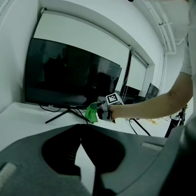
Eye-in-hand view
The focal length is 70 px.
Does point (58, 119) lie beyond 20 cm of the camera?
Yes
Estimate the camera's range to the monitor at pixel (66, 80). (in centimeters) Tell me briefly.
Depth: 34.7 cm.
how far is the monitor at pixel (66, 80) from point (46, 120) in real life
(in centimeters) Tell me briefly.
Somewhere around 29.0 cm.
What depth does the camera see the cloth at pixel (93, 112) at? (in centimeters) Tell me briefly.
45.5 cm or so.
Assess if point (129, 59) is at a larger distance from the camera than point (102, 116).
Yes
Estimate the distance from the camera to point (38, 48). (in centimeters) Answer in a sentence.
Its depth is about 19.8 cm.
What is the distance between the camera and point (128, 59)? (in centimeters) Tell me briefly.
Approximately 113.9 cm.
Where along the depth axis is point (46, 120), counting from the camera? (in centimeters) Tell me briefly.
About 34.2 cm.
